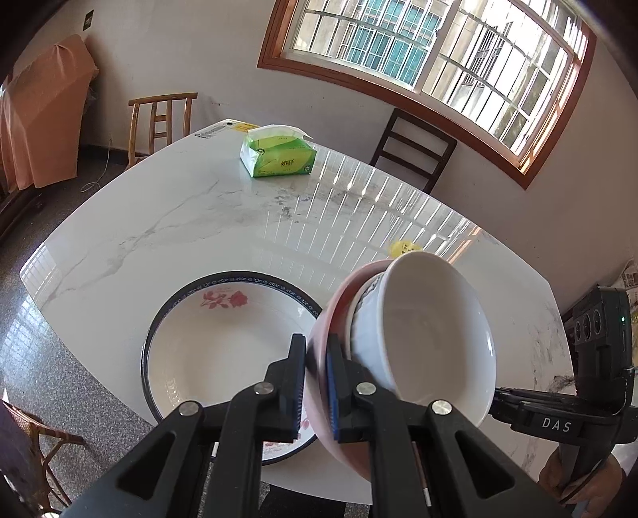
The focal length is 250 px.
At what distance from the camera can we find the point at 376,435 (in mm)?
56

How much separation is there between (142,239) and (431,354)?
14.66 inches

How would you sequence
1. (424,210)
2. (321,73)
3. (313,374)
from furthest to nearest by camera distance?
(321,73)
(424,210)
(313,374)

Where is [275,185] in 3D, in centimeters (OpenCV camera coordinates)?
(-7.5, -17.0, 43.9)

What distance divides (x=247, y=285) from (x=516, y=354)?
19.92 inches

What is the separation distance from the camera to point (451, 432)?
0.053 metres

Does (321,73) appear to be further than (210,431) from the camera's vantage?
Yes

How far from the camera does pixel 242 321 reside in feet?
0.797

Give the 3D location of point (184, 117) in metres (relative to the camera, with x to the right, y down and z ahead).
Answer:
(-0.701, -0.852, 0.976)

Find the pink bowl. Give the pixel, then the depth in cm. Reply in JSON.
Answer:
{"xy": [320, 350], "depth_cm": 10.6}

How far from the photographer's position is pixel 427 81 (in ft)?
2.750

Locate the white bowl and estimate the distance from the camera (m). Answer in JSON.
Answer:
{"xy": [435, 339], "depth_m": 0.160}

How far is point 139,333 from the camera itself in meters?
0.215

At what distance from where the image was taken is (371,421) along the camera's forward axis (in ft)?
0.213

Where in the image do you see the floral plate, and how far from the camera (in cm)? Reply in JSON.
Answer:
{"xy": [215, 351], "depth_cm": 22.1}

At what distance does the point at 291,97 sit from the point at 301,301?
1133 millimetres

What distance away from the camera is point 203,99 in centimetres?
100.6

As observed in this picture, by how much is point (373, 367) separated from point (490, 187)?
1.373 meters

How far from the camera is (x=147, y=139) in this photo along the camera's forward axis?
1.117m
